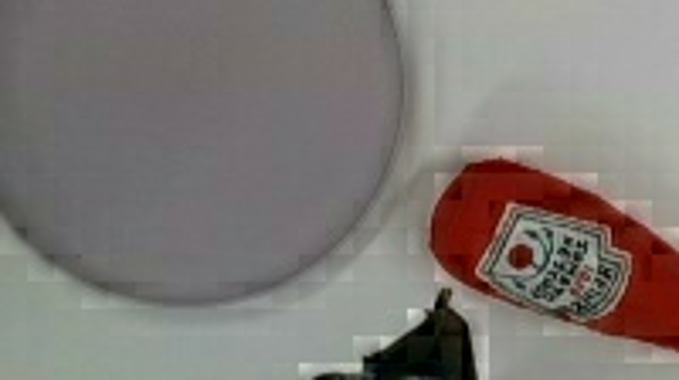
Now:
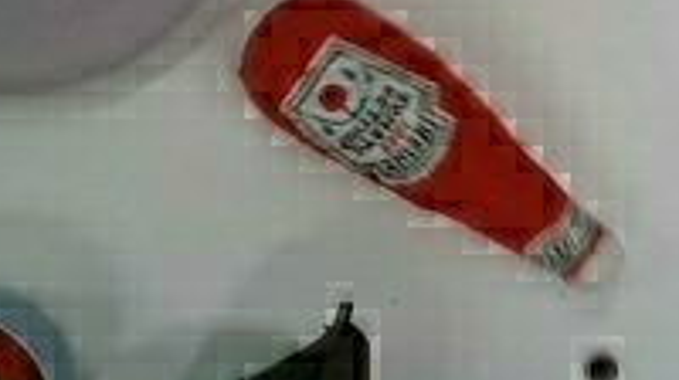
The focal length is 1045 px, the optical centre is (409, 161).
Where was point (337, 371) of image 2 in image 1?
on the gripper
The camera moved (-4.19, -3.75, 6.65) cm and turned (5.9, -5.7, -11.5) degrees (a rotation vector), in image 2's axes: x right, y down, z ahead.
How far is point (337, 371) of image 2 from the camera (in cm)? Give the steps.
In image 1: it moves with the camera, so can't triangulate
Depth by eye ≈ 13.5 cm
